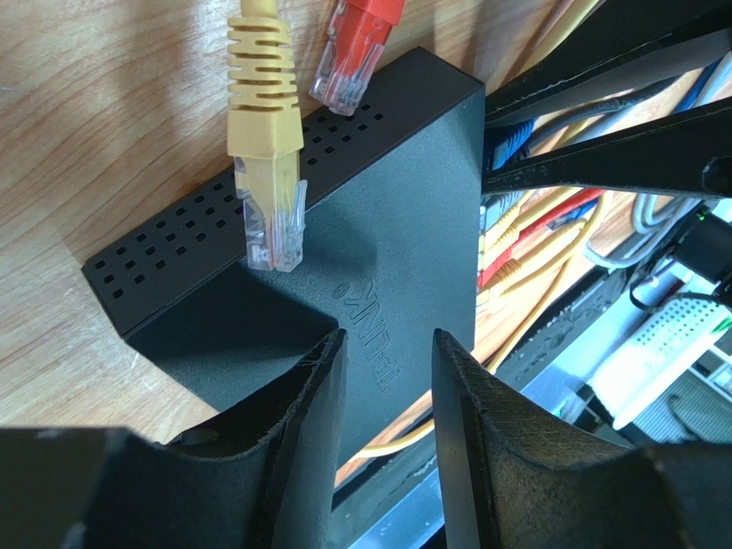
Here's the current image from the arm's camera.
L/R of the loose yellow plug at (270, 217) w.r.t. gripper: left
